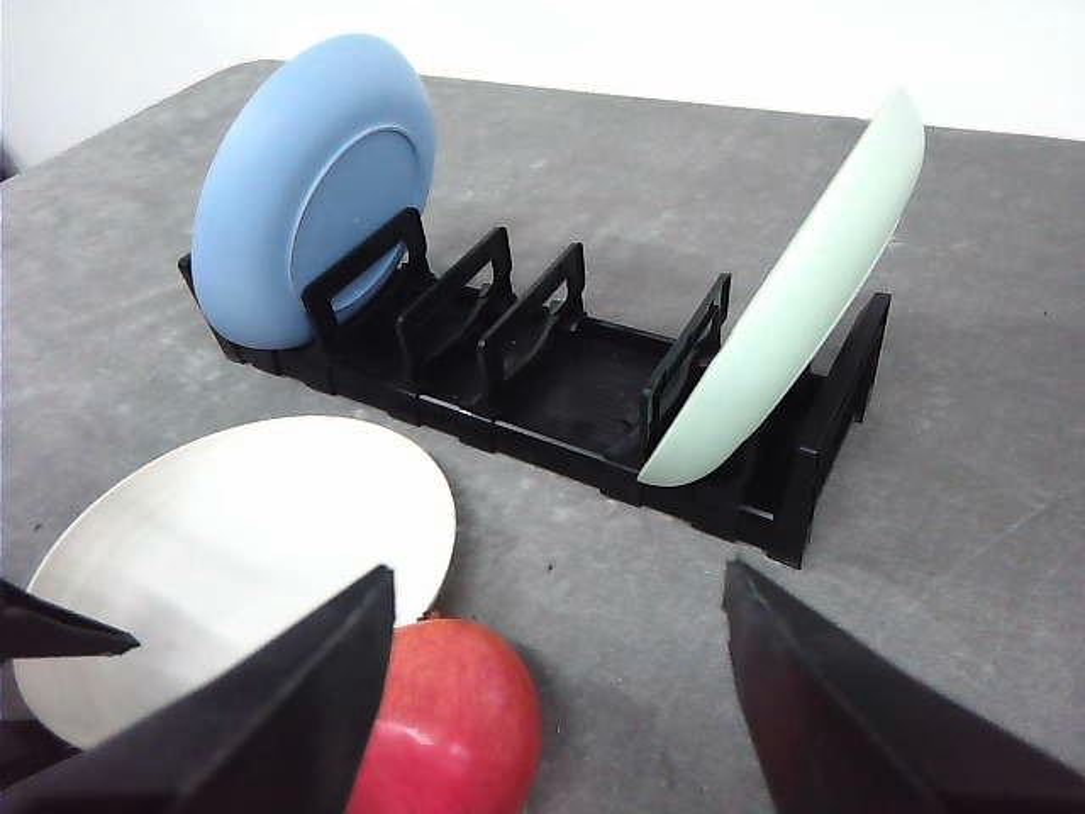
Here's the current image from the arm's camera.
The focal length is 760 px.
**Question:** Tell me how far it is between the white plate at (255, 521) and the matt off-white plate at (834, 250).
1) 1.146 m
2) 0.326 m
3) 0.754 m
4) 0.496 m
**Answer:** 2)

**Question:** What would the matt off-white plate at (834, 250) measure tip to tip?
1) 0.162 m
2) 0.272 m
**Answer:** 1)

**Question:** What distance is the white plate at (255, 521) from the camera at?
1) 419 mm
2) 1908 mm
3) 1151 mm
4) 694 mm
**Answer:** 1)

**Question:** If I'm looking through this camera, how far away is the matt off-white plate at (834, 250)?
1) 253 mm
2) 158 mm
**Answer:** 1)

